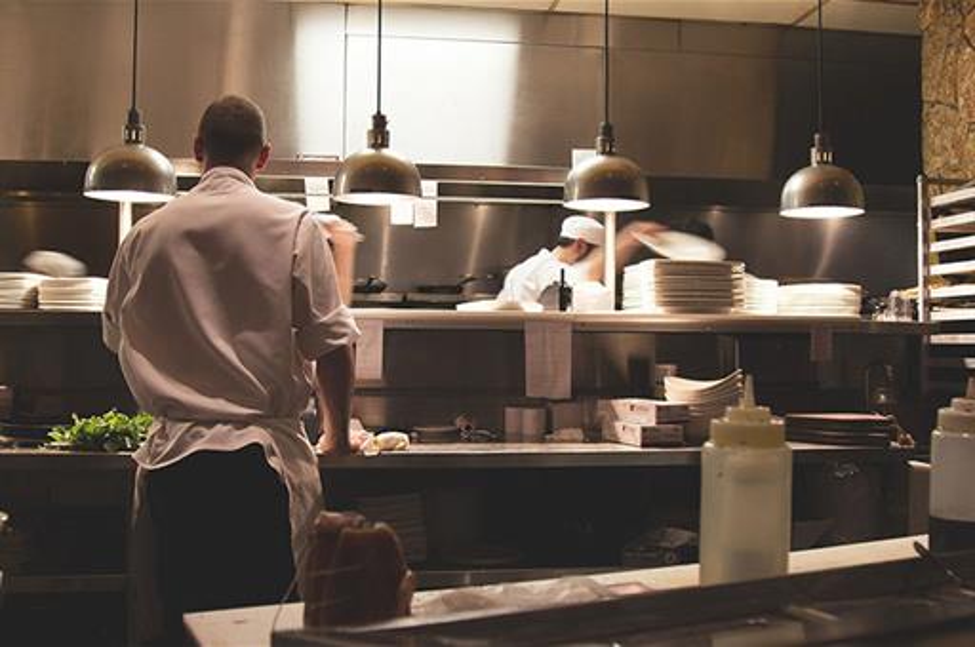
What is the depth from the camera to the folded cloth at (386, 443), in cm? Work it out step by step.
Opposite edges: (361, 447), (410, 439)
Actual span across the line of sight: about 17.1 cm
Apparent span = sqrt((410 - 361)^2 + (447 - 439)^2) = 50 px
Focal length: about 1010 px
Distance from the camera = focal length * actual span / apparent span = 1010 * 17.1 / 50 = 345.4 cm
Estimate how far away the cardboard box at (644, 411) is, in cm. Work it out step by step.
Opposite edges: (598, 405), (689, 415)
Actual span across the line of sight: about 34.2 cm
Apparent span = sqrt((689 - 598)^2 + (415 - 405)^2) = 92 px
Distance from the camera = focal length * actual span / apparent span = 1010 * 34.2 / 92 = 375.5 cm
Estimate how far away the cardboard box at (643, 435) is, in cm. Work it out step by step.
Opposite edges: (602, 432), (684, 437)
Actual span across the line of sight: about 30.1 cm
Apparent span = sqrt((684 - 602)^2 + (437 - 432)^2) = 82 px
Distance from the camera = focal length * actual span / apparent span = 1010 * 30.1 / 82 = 370.7 cm
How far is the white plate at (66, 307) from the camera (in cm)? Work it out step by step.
Opposite edges: (37, 305), (103, 308)
Actual span across the line of sight: about 26.8 cm
Apparent span = sqrt((103 - 37)^2 + (308 - 305)^2) = 66 px
Distance from the camera = focal length * actual span / apparent span = 1010 * 26.8 / 66 = 410.1 cm
